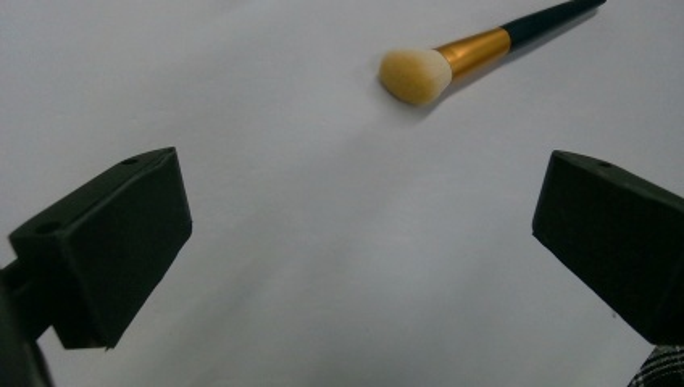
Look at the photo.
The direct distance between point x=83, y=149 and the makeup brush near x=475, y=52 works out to 21 cm.
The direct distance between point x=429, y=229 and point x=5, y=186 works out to 19 cm.
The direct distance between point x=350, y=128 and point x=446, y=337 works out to 11 cm.
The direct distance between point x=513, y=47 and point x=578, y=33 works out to 6 cm.
